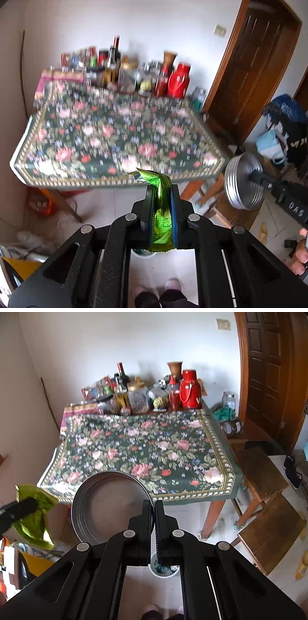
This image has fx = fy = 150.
Q: In three-dimensional space, how far apart are the flowery tabletop at [116, 132] and the shiny green wrapper at [161, 201]? Answer in cm.
A: approx 40.7 cm
Q: depth check: the shiny green wrapper at [161, 201] vs the flowery tabletop at [116, 132], which is farther
A: That's the flowery tabletop.
Q: Can you tell how much farther the camera is from pixel [250, 221] than from pixel [86, 169]? Answer in cm.
A: Around 22.5 cm deeper.
